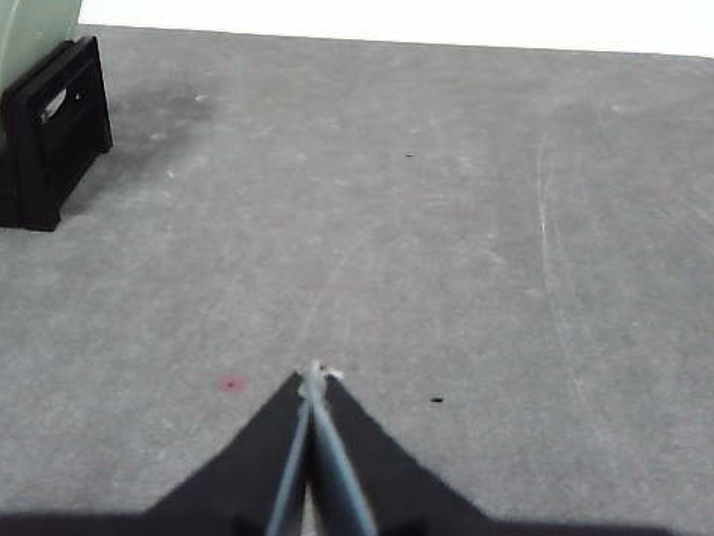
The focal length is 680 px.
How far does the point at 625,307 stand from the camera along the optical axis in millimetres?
355

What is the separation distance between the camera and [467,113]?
56.1cm

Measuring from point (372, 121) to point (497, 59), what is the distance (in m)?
0.216

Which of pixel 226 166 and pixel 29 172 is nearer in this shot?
pixel 29 172

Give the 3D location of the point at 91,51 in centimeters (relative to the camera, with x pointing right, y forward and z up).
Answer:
(-16.7, 41.8, 13.6)

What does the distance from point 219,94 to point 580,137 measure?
0.962ft

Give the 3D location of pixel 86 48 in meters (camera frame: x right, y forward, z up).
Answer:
(-0.168, 0.412, 0.136)

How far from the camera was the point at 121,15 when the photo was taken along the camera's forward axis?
0.704 metres

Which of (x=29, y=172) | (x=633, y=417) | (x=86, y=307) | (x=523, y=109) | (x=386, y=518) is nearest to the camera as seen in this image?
(x=386, y=518)

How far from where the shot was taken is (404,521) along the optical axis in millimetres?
78

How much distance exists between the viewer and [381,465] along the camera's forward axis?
0.092m

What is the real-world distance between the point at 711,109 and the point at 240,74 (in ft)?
1.341

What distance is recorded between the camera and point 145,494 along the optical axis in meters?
0.243

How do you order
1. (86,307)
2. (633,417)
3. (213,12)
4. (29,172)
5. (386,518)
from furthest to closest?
1. (213,12)
2. (29,172)
3. (86,307)
4. (633,417)
5. (386,518)

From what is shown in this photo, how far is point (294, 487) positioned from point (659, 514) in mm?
203

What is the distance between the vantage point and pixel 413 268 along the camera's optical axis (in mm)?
372

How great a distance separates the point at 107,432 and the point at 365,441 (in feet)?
0.647

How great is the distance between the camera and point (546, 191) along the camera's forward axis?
0.456 m

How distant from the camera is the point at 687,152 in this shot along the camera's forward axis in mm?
519

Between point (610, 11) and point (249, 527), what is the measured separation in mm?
737

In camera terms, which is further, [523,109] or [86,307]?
[523,109]

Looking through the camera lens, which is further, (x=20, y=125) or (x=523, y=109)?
(x=523, y=109)

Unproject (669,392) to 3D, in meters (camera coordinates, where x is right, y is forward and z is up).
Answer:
(0.135, 0.306, -0.054)
